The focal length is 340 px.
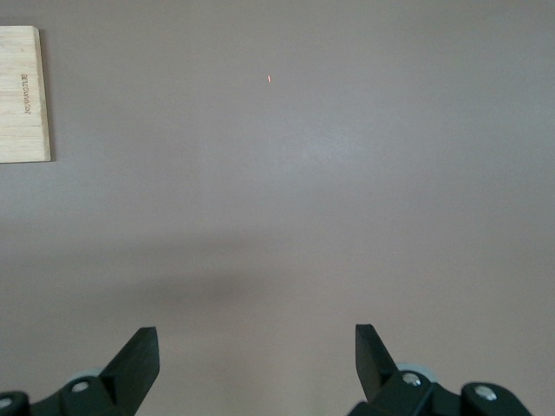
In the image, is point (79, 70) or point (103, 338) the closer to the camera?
point (79, 70)

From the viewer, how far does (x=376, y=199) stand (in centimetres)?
64.7

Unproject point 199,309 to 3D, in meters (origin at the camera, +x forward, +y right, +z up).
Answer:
(0.654, -0.157, -0.196)

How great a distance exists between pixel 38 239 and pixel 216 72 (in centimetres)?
46.3

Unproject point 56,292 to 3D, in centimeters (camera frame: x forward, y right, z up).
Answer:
(64.2, -43.1, -16.1)

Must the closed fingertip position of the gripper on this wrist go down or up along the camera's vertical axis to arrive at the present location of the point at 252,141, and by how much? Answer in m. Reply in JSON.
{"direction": "up", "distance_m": 0.187}

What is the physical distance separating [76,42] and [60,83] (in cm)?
8.0

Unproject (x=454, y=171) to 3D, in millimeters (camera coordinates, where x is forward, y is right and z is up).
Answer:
(646, 339, 74)

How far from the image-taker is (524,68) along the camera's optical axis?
0.634 m

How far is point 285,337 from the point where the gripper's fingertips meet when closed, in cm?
53.7

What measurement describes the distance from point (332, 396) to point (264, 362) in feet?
0.517

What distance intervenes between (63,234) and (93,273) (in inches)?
3.64

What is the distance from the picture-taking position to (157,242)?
641mm

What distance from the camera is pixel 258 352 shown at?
664 millimetres

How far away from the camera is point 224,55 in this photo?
0.616 m

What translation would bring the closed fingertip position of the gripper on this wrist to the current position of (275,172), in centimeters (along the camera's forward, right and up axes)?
(47.3, 0.3, 12.9)

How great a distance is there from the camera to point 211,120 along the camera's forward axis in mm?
625

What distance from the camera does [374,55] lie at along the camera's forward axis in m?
0.624

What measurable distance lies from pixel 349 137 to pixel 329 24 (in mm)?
210

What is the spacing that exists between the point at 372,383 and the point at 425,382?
0.028m

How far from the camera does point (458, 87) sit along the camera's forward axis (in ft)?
2.078

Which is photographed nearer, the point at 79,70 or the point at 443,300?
the point at 79,70

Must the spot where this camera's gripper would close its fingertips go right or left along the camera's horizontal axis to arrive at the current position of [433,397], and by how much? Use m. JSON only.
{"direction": "right", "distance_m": 0.057}

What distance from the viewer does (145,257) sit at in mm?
642
